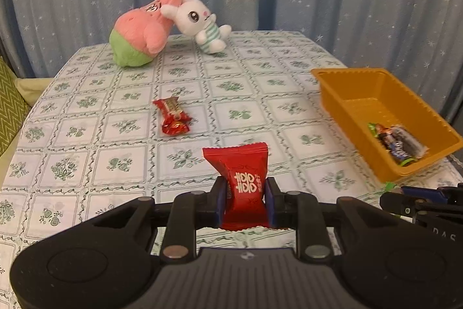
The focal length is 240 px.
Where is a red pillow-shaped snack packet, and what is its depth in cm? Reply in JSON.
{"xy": [242, 177], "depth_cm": 13.9}
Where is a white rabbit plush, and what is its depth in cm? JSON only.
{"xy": [201, 21], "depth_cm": 57.2}
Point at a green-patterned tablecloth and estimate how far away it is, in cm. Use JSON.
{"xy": [253, 86], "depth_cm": 50.9}
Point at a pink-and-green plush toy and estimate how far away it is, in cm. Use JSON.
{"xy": [139, 31], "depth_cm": 49.4}
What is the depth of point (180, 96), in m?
0.462
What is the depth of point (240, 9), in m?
0.783
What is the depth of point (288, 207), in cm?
9.9
